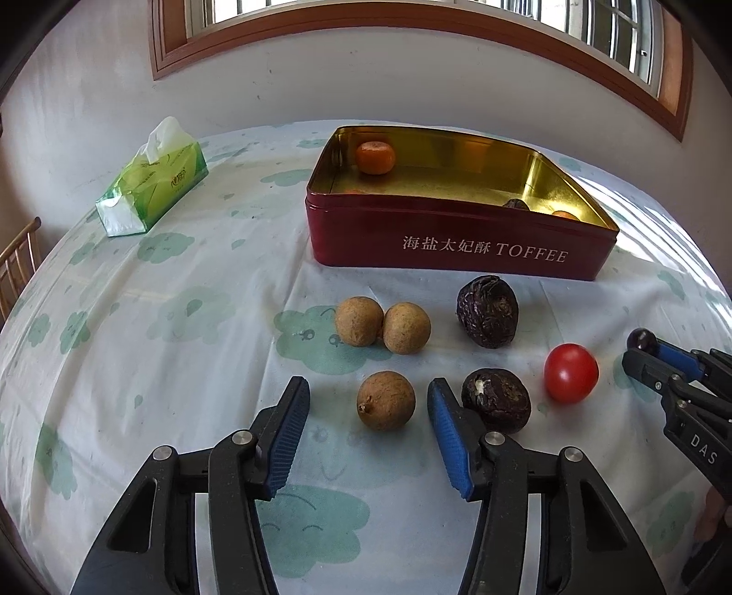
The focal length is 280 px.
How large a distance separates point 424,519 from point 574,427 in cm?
9.0

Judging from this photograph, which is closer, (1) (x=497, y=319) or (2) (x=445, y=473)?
(2) (x=445, y=473)

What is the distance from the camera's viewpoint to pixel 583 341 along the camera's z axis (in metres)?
0.14

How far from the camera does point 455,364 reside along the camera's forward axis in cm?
13.7

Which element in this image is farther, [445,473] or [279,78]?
[279,78]

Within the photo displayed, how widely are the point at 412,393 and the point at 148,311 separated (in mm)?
184

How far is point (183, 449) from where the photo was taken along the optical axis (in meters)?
0.10

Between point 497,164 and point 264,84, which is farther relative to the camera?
point 264,84

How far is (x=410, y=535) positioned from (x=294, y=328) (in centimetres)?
11.8

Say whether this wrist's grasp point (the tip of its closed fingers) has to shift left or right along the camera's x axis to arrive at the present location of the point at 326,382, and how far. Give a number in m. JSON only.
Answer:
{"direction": "left", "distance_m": 0.020}

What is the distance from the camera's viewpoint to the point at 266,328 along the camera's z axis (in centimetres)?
14.9

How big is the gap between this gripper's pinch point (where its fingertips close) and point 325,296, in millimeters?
60

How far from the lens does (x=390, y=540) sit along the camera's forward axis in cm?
8.3

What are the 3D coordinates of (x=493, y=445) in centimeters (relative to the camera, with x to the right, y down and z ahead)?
(3.9, 4.2, 7.3)

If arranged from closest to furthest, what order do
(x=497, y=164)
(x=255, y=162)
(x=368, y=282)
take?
(x=368, y=282), (x=497, y=164), (x=255, y=162)

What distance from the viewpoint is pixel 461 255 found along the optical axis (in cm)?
17.1

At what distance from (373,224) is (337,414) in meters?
0.10

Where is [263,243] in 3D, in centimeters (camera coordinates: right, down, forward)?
(-7.9, -5.0, 19.8)

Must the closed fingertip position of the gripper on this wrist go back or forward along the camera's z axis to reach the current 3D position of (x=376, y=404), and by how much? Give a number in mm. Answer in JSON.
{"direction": "back", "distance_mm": 27}

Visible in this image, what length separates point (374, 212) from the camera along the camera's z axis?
0.497 feet

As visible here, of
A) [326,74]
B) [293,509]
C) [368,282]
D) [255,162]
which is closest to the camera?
[293,509]

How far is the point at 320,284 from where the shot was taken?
17.1cm

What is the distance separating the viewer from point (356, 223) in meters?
0.16

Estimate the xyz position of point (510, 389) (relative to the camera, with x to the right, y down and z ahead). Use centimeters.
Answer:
(6.0, 3.4, 10.5)

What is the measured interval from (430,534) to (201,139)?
70.9 centimetres

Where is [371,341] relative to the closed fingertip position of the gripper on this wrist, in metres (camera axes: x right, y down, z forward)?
(0.002, -0.019, 0.005)

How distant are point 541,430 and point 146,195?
1.231ft
